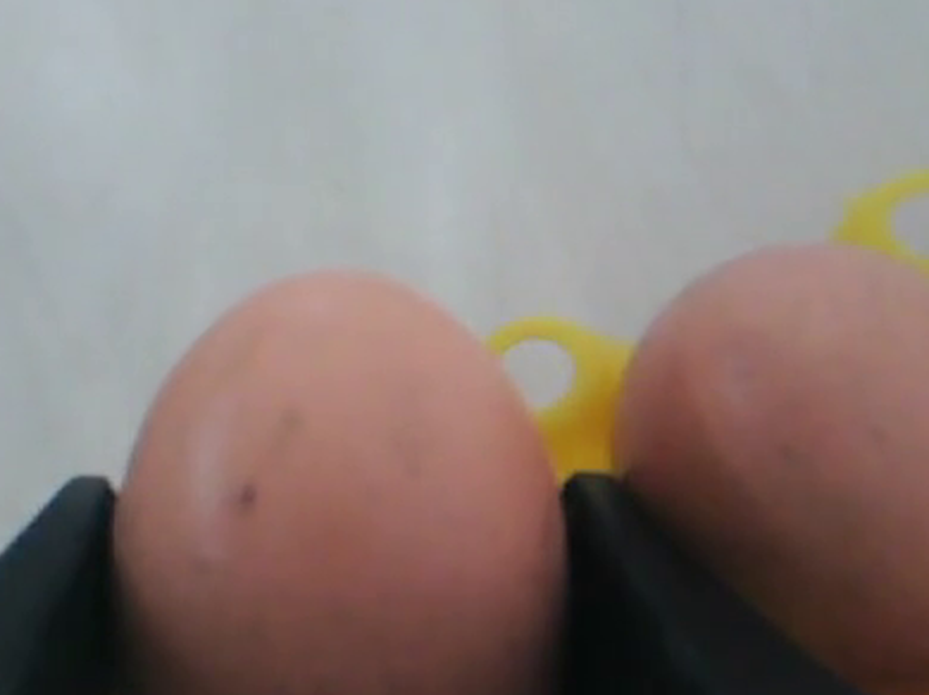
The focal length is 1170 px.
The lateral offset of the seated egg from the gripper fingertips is 4.6 cm right.
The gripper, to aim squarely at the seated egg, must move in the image up.
